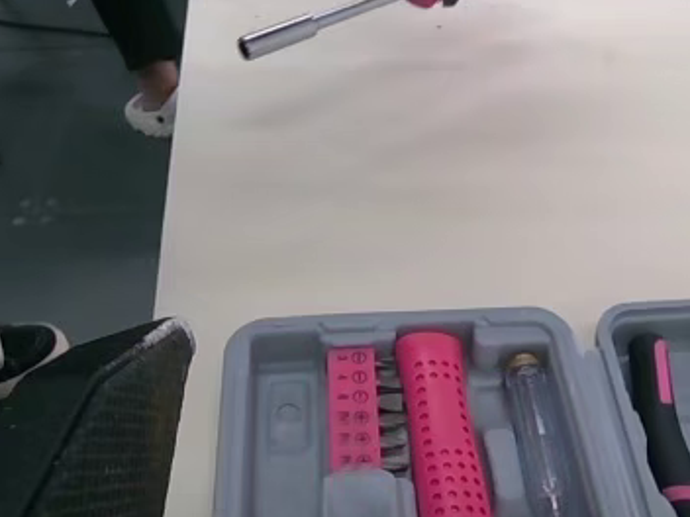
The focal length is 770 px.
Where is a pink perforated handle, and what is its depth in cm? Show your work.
Position in the image: (455, 504)
Endpoints: (416, 493), (484, 483)
Apparent size = sqrt((484 - 416)^2 + (493 - 483)^2) = 69 px
Physical size: about 2.0 cm
Depth = focal length * physical size / apparent size = 770 * 2.0 / 69 = 22.3 cm
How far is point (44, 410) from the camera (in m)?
0.068
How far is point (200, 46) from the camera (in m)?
0.392
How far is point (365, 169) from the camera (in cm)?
33.3
